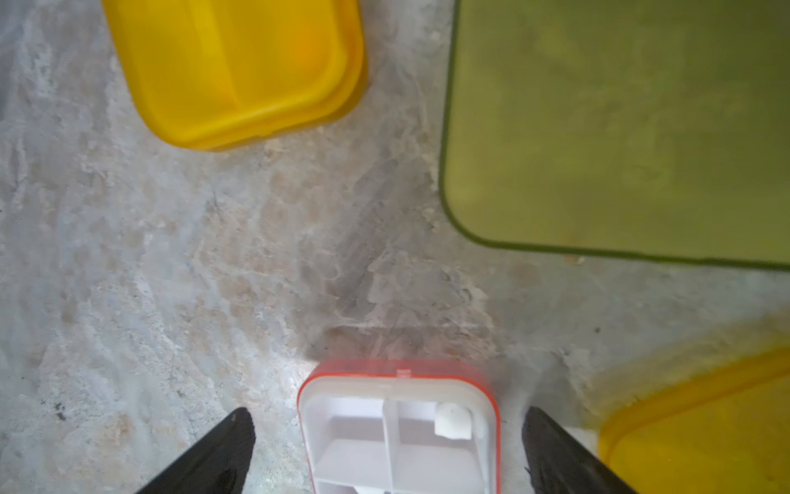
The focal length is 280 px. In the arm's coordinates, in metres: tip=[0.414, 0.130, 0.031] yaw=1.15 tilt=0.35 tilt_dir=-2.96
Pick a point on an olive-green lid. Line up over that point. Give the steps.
Olive-green lid: at (620, 127)
Spot straight below the gripper: (387, 406)
Gap right in the picture ≈ 0.063 m
Gap up in the picture ≈ 0.086 m
Picture right, in the arm's axes = (cos(yaw), sin(yaw)) = (cos(1.15), sin(1.15)) = (0.408, 0.913)
Picture up, in the arm's axes = (-sin(yaw), cos(yaw)) = (-0.913, 0.408)
Move = gap right × picture right + gap up × picture up = 0.063 × (0.408, 0.913) + 0.086 × (-0.913, 0.408) = (-0.053, 0.093) m
New position = tip + move = (0.414, 0.130) + (-0.053, 0.093) = (0.361, 0.223) m
Length of the move = √((-0.053)² + 0.093²) = 0.107 m
Lined up already (within 0.02 m)? 0.107 ≥ 0.02, so no
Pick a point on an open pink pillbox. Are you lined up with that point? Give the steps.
Open pink pillbox: at (397, 432)
Spot straight below the gripper: (387, 406)
Gap right in the picture ≈ 0.003 m
Gap up in the picture ≈ -0.013 m
Picture right, in the arm's axes = (cos(yaw), sin(yaw)) = (cos(1.15), sin(1.15)) = (0.408, 0.913)
Picture up, in the arm's axes = (-sin(yaw), cos(yaw)) = (-0.913, 0.408)
Move = gap right × picture right + gap up × picture up = 0.003 × (0.408, 0.913) + (-0.013) × (-0.913, 0.408) = (0.013, -0.003) m
New position = tip + move = (0.414, 0.130) + (0.013, -0.003) = (0.427, 0.127) m
Length of the move = √(0.013² + (-0.003)²) = 0.013 m
Lined up (within 0.02 m)? 0.013 < 0.02, so yes
